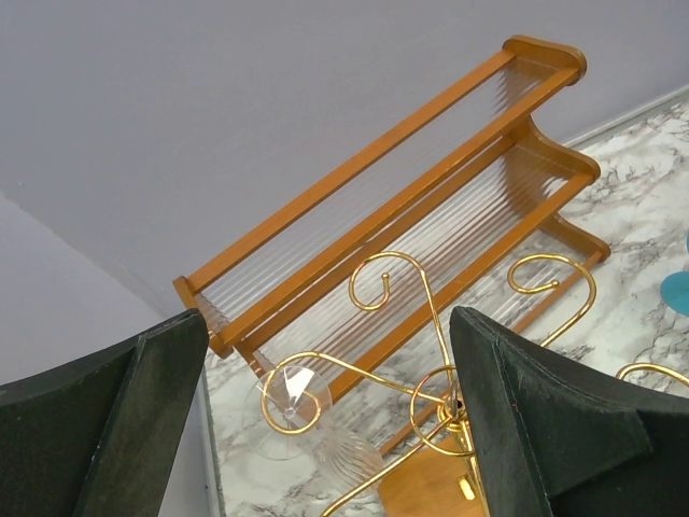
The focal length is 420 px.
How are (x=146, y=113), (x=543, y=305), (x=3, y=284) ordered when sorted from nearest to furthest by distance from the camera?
(x=3, y=284), (x=146, y=113), (x=543, y=305)

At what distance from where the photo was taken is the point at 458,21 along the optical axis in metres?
0.58

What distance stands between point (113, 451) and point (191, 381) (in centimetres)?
4.4

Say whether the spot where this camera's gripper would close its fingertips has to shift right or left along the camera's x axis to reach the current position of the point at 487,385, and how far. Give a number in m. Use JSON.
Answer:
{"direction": "right", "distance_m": 0.044}

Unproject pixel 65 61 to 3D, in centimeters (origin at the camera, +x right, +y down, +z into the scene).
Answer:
(-30.8, -22.0, 45.4)

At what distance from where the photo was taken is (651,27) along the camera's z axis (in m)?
0.69

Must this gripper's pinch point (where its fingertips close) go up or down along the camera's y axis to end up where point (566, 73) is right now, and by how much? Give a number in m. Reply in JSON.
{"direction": "up", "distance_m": 0.226}

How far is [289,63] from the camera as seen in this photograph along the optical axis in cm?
54.1

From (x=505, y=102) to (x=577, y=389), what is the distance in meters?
0.56

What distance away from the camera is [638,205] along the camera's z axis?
67.1cm

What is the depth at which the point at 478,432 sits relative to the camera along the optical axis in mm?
121

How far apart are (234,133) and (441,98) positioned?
28.2 cm

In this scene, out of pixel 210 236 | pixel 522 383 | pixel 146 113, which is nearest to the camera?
pixel 522 383

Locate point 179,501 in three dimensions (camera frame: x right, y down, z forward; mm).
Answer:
(-225, 315, 555)

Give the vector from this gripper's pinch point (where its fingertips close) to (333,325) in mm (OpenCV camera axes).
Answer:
(-18, 83, 550)

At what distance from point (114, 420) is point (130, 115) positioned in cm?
52.8

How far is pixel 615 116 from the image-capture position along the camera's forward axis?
0.79 metres

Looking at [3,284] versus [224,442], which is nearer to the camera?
[3,284]

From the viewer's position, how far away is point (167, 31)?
18.55 inches

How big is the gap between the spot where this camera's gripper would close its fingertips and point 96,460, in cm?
8.2

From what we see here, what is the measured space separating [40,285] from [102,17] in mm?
316

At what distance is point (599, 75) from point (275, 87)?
1.851 feet

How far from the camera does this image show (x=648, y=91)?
30.99 inches

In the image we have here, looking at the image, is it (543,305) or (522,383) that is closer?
(522,383)

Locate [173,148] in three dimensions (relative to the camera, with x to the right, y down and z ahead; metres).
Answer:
(-0.235, -0.156, 0.566)

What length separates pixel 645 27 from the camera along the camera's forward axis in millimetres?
688

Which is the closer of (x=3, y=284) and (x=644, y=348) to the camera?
(x=3, y=284)
